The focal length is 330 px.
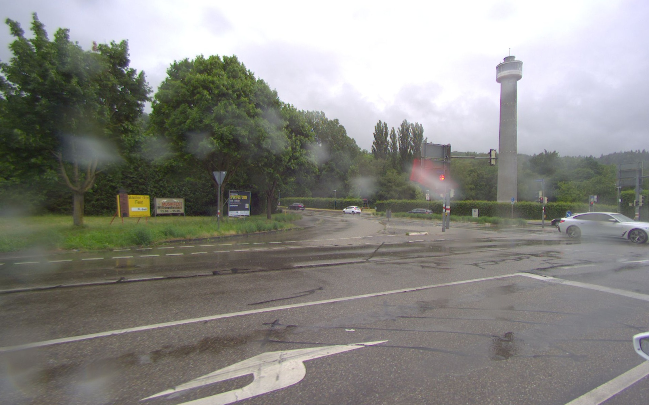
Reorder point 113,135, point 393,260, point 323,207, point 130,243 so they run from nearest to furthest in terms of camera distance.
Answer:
1. point 393,260
2. point 130,243
3. point 113,135
4. point 323,207

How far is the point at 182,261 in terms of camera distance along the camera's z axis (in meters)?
14.0

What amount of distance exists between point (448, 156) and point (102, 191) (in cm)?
3607

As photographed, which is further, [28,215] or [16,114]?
[28,215]

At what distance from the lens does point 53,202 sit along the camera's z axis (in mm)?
35068

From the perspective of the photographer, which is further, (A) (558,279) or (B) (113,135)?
(B) (113,135)

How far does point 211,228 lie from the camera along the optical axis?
16050 millimetres

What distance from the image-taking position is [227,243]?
1626cm

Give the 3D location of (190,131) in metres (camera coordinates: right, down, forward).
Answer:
(-8.66, -4.47, 21.12)

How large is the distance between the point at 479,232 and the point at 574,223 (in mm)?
4896

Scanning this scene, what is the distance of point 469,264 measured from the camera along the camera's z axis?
28.5ft

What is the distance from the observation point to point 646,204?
42.3 m

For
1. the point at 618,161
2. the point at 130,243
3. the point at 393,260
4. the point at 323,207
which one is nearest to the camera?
the point at 393,260

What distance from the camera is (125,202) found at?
2018 centimetres

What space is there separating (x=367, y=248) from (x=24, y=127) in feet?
49.4

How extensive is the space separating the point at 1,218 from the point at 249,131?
917 inches

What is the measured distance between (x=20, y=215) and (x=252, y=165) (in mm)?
22120

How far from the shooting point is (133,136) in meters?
17.1

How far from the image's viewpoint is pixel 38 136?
1425 centimetres

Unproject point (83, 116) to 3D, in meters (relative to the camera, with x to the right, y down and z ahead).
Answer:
(-10.96, -3.82, 15.01)

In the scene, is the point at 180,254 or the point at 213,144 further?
the point at 213,144

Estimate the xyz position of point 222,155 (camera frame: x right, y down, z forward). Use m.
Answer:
(-7.94, -3.61, 25.19)

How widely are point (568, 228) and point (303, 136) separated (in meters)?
23.8
